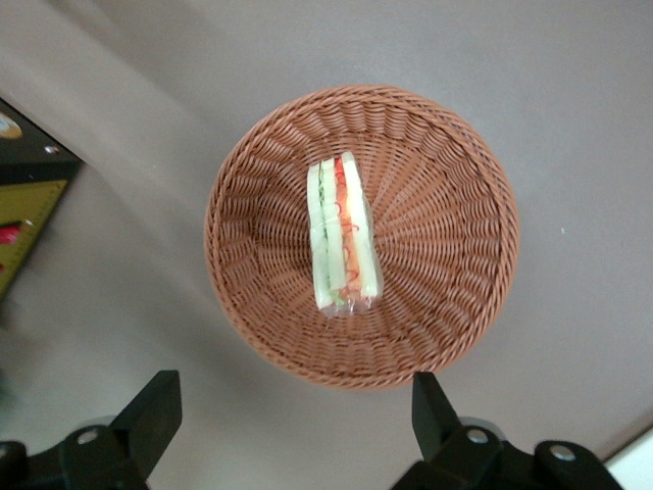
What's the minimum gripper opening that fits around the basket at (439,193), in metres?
0.291 metres
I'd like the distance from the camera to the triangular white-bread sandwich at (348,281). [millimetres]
308 millimetres
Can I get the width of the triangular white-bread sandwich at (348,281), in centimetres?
5.3 centimetres
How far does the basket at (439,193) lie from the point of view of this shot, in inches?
15.5 inches
